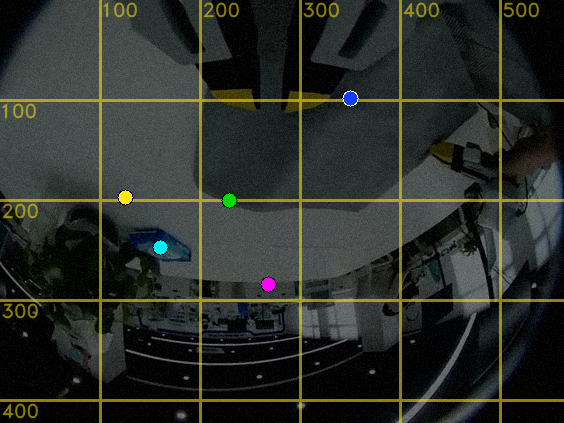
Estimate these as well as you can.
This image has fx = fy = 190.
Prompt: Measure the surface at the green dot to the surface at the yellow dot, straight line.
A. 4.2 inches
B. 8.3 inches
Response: B. 8.3 inches

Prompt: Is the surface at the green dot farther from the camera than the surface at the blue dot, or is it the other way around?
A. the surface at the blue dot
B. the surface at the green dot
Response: B. the surface at the green dot

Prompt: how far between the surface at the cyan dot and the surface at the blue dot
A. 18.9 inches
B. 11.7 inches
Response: A. 18.9 inches

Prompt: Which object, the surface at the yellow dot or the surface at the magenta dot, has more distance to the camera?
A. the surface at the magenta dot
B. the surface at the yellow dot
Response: A. the surface at the magenta dot

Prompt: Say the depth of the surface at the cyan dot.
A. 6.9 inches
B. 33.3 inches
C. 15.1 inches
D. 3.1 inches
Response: C. 15.1 inches

